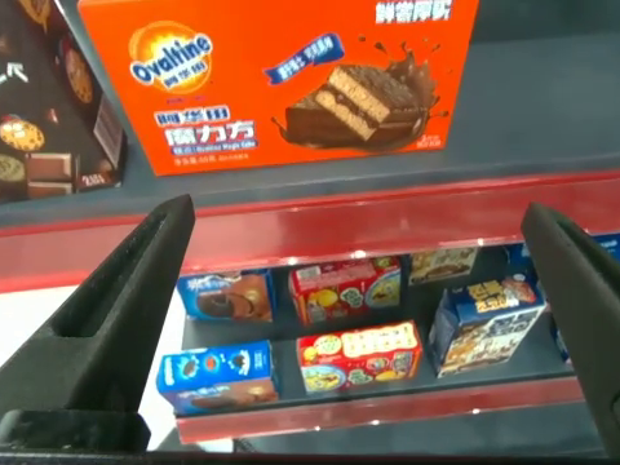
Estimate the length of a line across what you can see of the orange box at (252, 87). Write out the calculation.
Physical size ~ 12.1 cm
Edges: (115, 87), (457, 87)
Size in the image = 457 - 115 = 342 px
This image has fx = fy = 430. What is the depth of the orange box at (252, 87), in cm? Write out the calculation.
Distance = focal length * physical size / size in the image = 430 * 12.1 / 342 = 15.2 cm
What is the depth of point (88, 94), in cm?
15.8
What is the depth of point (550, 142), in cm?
20.0
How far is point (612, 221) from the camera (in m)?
0.201
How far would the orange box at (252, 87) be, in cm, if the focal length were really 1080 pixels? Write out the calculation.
Distance = focal length * physical size / size in the image = 1080 * 12.1 / 342 = 38.2 cm
